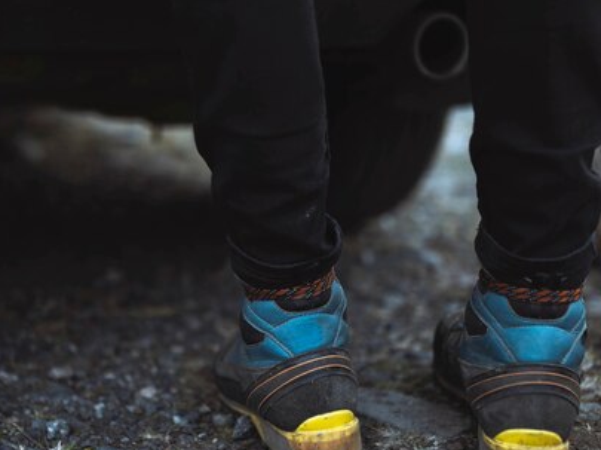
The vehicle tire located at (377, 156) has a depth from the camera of 1957 mm.
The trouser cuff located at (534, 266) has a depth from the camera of 1299 mm.
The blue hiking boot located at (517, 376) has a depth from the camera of 1302 mm.
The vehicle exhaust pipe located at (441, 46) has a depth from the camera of 1746 mm.
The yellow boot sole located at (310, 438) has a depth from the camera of 1305 mm.
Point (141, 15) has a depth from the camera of 1484 mm.
